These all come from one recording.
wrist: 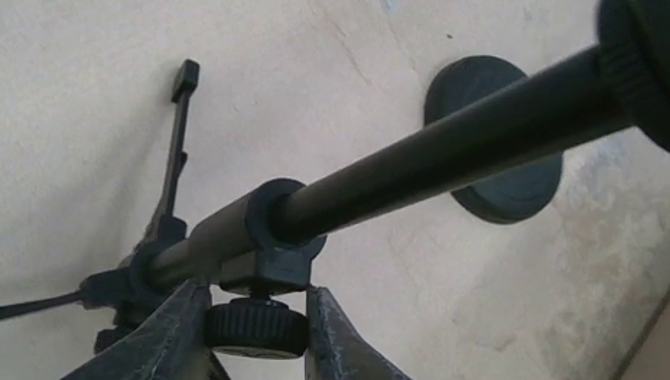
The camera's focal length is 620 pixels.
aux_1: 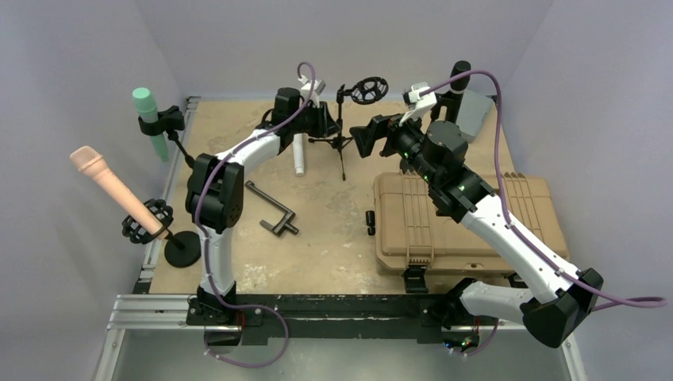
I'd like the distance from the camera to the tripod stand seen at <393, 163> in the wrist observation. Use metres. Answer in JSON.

{"answer_m": 0.095}

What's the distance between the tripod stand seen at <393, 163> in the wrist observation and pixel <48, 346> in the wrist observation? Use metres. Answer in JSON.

{"answer_m": 0.200}

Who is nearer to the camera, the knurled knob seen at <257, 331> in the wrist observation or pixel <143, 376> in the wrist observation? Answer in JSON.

{"answer": "pixel <143, 376> in the wrist observation"}

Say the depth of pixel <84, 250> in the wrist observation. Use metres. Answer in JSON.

{"answer_m": 0.255}

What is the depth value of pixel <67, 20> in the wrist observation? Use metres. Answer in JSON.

{"answer_m": 0.275}

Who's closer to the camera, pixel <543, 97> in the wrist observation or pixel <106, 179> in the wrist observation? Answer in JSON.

{"answer": "pixel <543, 97> in the wrist observation"}

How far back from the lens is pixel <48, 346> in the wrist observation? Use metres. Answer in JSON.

{"answer_m": 0.238}

